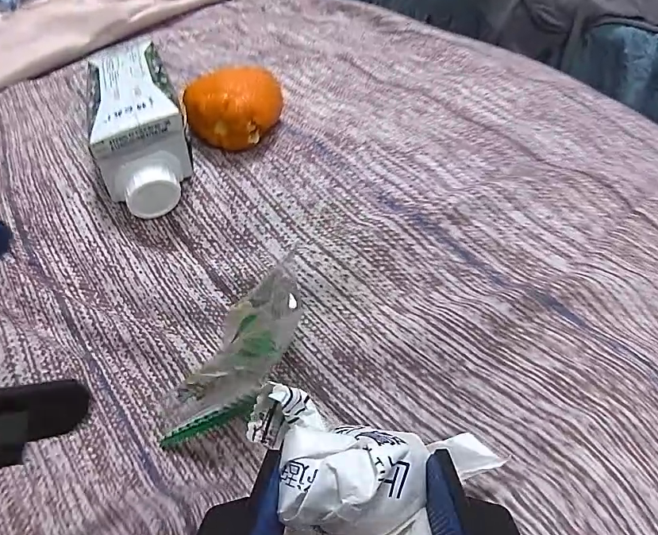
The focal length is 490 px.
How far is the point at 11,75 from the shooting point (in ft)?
1.42

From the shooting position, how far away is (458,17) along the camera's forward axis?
72.5cm

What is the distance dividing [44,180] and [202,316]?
0.14m

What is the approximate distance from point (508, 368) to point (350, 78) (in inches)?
9.14

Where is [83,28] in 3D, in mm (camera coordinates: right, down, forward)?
(-290, -294, 479)

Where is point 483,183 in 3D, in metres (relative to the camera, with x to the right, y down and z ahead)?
(0.072, -0.041, 0.221)

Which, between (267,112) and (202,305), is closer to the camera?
(202,305)

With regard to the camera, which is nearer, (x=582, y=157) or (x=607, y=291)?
(x=607, y=291)

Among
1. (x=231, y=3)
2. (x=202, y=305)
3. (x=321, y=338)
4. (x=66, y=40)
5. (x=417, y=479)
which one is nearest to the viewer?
(x=417, y=479)

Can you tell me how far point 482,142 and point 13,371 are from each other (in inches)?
9.80

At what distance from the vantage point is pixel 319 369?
0.625ft

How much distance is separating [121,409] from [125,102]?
0.476ft

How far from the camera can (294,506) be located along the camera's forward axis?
0.10 m

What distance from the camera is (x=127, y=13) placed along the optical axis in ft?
1.66

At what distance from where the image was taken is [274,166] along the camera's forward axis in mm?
251

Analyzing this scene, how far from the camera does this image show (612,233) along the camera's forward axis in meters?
0.19

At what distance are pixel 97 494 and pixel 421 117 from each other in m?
0.24

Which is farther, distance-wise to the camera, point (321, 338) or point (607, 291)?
point (321, 338)

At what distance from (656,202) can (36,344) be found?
29.9 centimetres

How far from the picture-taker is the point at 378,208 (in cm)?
22.6

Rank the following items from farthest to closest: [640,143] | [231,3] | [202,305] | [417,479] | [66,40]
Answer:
[231,3], [66,40], [640,143], [202,305], [417,479]

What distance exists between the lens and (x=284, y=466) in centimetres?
11.0

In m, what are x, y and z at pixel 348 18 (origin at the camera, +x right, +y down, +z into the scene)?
(0.016, -0.254, 0.450)
